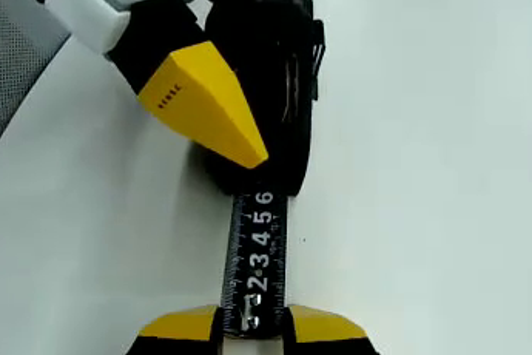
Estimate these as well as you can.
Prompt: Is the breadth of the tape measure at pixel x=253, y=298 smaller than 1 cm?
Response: no

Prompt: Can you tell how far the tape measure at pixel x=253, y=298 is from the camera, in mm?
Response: The depth is 115 mm.

